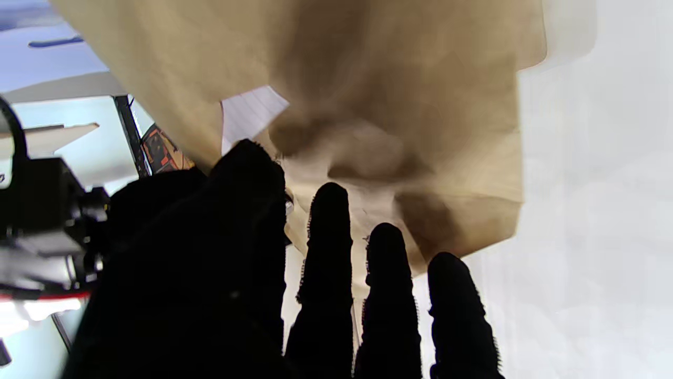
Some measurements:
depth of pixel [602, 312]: 0.384 meters
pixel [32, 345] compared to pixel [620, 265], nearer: Pixel [620, 265]
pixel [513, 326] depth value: 0.466 meters
